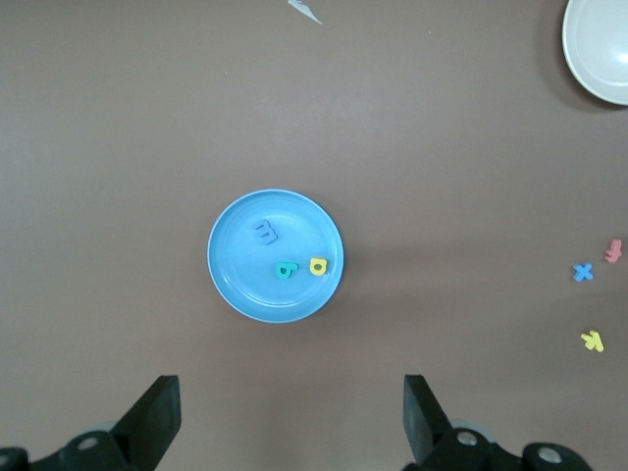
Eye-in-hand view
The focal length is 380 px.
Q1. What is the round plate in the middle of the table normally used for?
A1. Serving food

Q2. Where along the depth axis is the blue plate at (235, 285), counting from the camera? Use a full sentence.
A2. Judging by eye, the blue plate at (235, 285) is 57.2 centimeters from the camera.

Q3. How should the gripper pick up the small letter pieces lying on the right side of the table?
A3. Pinch them gently by their edges

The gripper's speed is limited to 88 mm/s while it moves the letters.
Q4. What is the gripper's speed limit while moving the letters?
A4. 88 mm/s

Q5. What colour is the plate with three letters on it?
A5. Blue

